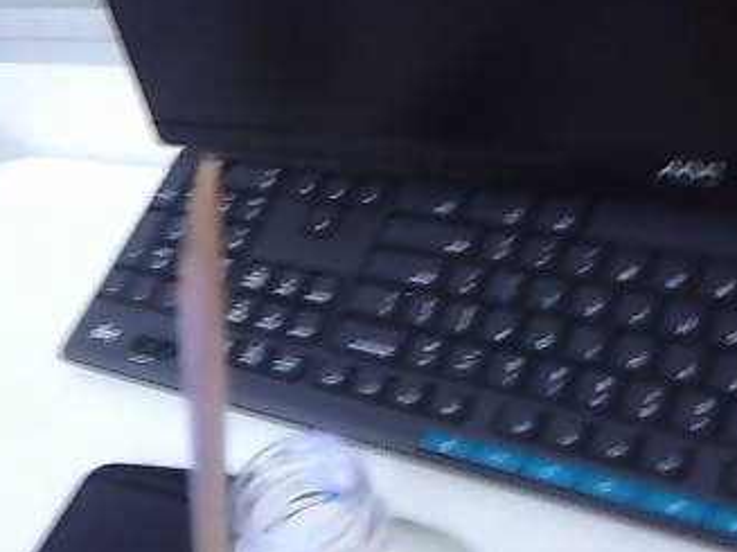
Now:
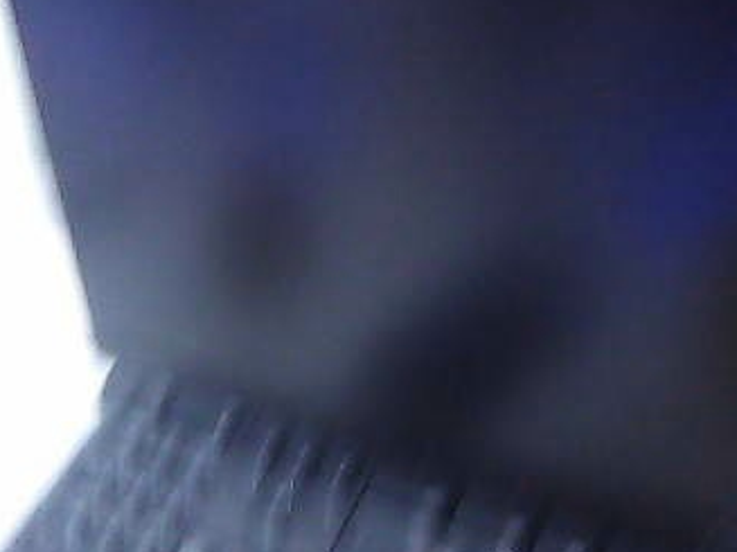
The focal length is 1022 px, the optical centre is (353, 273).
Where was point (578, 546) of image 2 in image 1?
[574, 208]
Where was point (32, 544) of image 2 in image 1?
[127, 291]
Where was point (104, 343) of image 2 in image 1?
[161, 119]
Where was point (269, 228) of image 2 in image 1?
out of view
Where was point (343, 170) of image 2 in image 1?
out of view
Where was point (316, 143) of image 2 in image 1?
out of view
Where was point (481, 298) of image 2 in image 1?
out of view
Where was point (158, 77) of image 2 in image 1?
out of view
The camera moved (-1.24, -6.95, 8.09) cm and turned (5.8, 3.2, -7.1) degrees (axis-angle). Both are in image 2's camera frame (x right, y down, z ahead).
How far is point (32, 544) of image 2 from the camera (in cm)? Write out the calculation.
Same point in image 1: (127, 291)
Lens distortion: small
With the camera's turn undone = (127, 291) rotated by (-5.8, -3.2, 7.1) degrees = (58, 363)
Disparity in y = 363 - 544 = -181 px
Pixels from centre = 363 - 273 = 90 px
Depth = (focal length · move down - pixels from centre · move ahead) / disparity = (1022 · (-6.95) - 90 · 8.09) / (-181) = (-7102.9 - 728.1) / (-181) = -7831 / (-181) = 43.3 cm
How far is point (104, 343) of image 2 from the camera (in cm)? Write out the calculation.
Same point in image 1: (161, 119)
Lens distortion: small
With the camera's turn undone = (161, 119) rotated by (-5.8, -3.2, 7.1) degrees = (118, 196)
Disparity in y = 196 - 343 = -147 px
Pixels from centre = 196 - 273 = -77 px
Depth = (focal length · move down - pixels from centre · move ahead) / disparity = (1022 · (-6.95) - (-77) · 8.09) / (-147) = (-7102.9 - (-622.93)) / (-147) = -6479.97 / (-147) = 44.1 cm
